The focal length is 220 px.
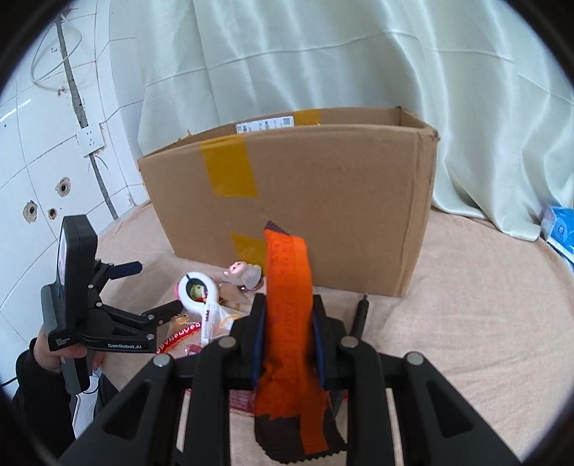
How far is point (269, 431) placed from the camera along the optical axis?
6.1 cm

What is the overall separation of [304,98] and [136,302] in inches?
17.50

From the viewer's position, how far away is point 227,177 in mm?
189

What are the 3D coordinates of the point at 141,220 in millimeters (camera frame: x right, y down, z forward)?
(-385, -60, 482)

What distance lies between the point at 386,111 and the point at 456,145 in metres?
0.13

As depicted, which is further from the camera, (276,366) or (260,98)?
(260,98)

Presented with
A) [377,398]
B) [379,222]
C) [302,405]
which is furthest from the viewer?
[379,222]

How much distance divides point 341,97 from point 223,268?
0.35 m

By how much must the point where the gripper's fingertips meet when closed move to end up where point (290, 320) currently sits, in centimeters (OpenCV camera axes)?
(0.0, -0.2, -3.4)

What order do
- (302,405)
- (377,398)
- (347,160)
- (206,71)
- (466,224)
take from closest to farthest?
(377,398) < (302,405) < (347,160) < (466,224) < (206,71)

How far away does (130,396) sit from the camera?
0.140 ft

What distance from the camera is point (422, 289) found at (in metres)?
0.20

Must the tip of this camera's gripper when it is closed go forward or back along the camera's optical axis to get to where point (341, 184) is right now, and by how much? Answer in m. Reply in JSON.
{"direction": "forward", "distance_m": 0.024}

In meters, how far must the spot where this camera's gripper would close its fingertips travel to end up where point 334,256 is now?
0.09

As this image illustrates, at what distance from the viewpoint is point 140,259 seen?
0.34m

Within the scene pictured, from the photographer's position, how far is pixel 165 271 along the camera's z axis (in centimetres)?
29.9

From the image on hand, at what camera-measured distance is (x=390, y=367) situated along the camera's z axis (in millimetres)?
65

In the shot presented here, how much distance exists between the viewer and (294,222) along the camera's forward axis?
19.3 centimetres

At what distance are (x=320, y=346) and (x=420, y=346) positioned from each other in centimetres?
14.3

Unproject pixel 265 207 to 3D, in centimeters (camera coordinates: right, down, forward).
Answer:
(-2.0, -3.3, 19.4)

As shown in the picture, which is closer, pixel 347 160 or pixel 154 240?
pixel 347 160

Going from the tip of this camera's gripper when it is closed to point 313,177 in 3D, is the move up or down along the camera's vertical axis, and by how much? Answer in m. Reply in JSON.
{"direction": "up", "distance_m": 0.086}

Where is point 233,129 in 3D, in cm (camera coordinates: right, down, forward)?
(-11.6, -24.0, 40.9)

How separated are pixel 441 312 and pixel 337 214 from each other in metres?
0.15

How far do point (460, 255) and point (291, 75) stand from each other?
1.341 feet

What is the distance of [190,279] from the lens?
219 mm

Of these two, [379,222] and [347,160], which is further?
[379,222]
